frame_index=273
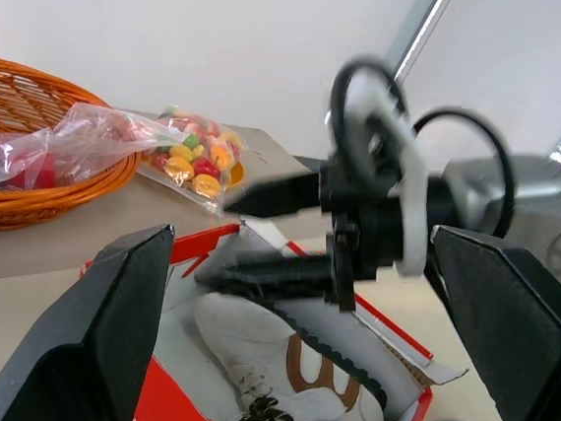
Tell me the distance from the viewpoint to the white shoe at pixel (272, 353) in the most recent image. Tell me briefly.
Estimated at 261 mm.
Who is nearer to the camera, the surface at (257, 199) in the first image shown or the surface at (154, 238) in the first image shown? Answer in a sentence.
The surface at (154, 238) in the first image shown is in front.
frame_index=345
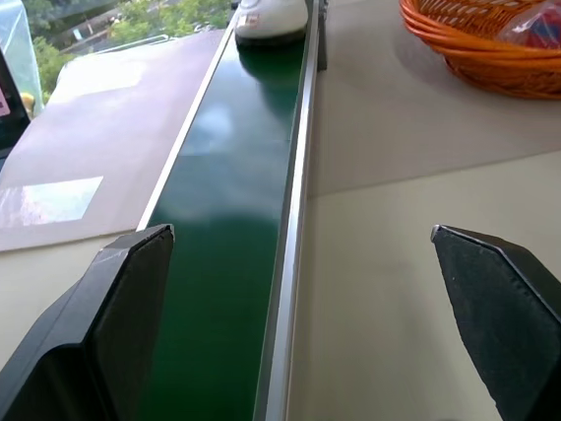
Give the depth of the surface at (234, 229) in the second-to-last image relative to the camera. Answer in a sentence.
It's about 335 mm away.
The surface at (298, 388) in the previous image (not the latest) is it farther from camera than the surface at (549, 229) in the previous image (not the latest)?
Yes
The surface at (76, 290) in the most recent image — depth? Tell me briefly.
Looks like 67 mm.
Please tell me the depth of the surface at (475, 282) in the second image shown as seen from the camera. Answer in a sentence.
The surface at (475, 282) in the second image shown sits about 85 mm away.
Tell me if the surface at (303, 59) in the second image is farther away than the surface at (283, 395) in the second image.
Yes
